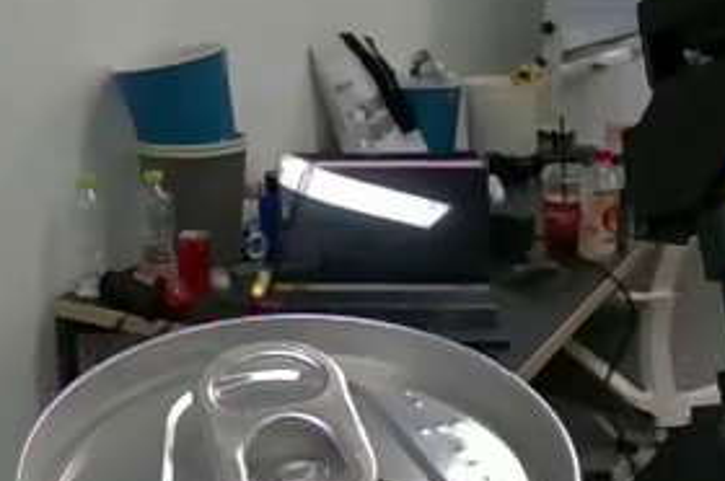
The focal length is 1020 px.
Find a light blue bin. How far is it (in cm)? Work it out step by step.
Position in the image: (192, 94)
Endpoints: (129, 105), (229, 92)
Span in the image = √((229 - 129)² + (105 - 92)²) = 101 px
Actual span ≈ 17.4 cm
Depth = focal length × actual span / span in the image = 1020 × 17.4 / 101 = 175.7 cm
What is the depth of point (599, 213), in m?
1.886
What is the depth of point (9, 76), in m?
1.580
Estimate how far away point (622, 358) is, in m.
2.035
